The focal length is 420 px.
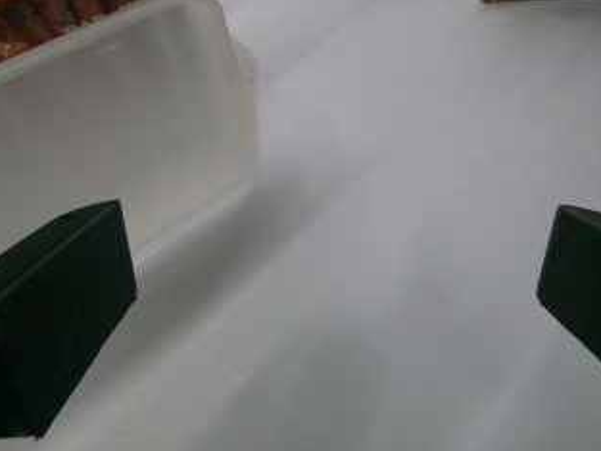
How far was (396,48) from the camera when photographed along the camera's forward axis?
0.238 m

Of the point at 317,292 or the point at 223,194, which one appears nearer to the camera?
the point at 317,292

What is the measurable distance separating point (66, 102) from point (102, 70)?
0.013 metres

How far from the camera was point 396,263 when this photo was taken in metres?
0.161

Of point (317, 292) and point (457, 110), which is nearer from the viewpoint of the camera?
point (317, 292)

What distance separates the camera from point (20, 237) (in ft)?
0.396

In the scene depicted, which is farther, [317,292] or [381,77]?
[381,77]

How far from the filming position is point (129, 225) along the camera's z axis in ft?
0.515

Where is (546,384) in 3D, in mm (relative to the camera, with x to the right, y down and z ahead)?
(79, 51, 131)

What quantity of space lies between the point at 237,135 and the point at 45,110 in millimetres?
70

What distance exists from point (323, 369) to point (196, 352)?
0.046 metres

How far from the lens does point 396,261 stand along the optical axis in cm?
16.2

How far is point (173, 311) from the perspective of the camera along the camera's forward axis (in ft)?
0.522

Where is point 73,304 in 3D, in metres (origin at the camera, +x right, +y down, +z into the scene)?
(-0.038, 0.013, 0.070)

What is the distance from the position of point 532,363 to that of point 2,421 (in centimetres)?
14.3

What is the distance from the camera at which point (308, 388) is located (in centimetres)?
13.9

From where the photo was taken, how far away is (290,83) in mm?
229
